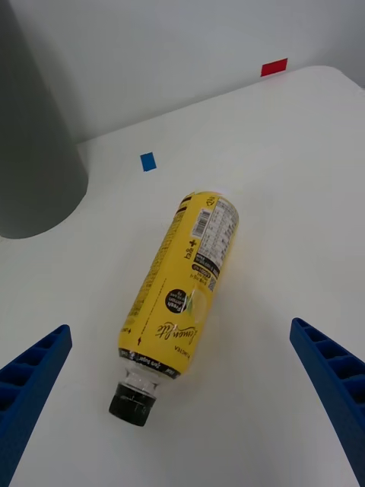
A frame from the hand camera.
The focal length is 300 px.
the bottle at [176, 300] how wide
Measure in centimetres. Use a full sentence.
Answer: The width across the bottle at [176, 300] works out to 6 cm.
Tell me the distance from the viewpoint to the bottle at [176, 300]. Measure in centimetres. Use a full sentence.
Answer: The camera sees the bottle at [176, 300] at a depth of 24 cm.
If you measured the bottle at [176, 300] with a tape, what would you get along its longest side? Measure in centimetres. Use a full sentence.
Answer: A ruler laid along the bottle at [176, 300] would read about 20 cm.
